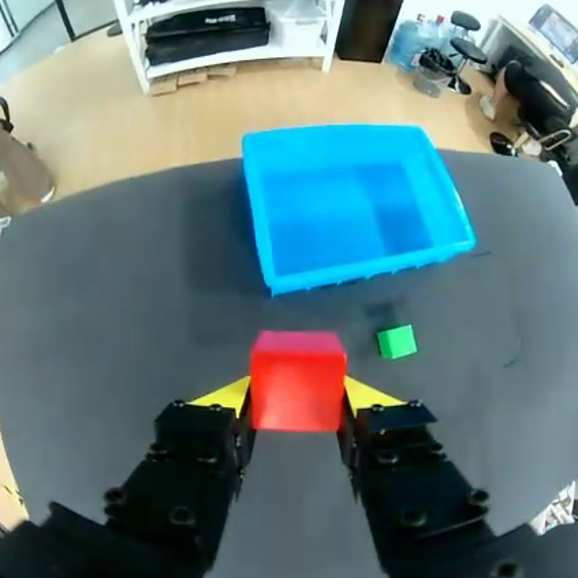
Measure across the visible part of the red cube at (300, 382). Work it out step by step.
Physical span ~ 3.3 cm
Edges: (250, 382), (345, 382)
Span in pixels = 345 - 250 = 95 px
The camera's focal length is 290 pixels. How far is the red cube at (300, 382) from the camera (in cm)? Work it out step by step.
Distance from the camera = focal length * physical span / span in pixels = 290 * 3.3 / 95 = 10.1 cm
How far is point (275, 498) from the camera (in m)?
0.236
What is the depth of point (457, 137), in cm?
144.9
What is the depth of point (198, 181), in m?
0.341
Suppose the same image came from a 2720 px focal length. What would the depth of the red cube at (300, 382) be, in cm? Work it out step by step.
Distance from the camera = focal length * physical span / span in pixels = 2720 * 3.3 / 95 = 94.5 cm
